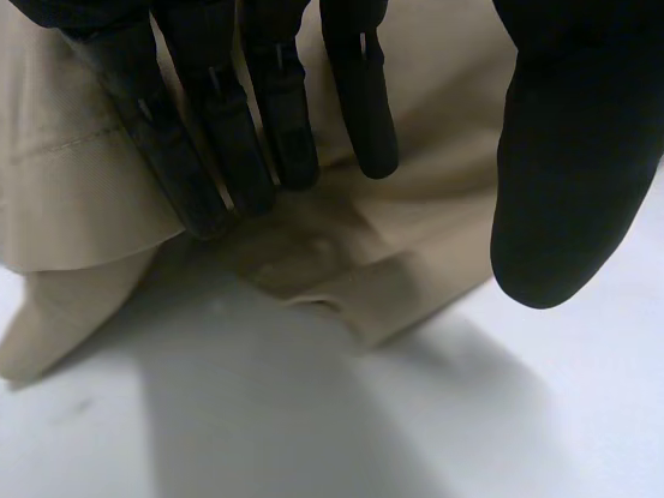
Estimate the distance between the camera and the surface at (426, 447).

23.2 centimetres

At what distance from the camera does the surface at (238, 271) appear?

32.5 centimetres

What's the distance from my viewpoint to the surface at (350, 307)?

29.5 centimetres

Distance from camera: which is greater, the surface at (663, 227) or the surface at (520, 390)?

The surface at (663, 227)

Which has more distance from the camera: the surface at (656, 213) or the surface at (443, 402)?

The surface at (656, 213)

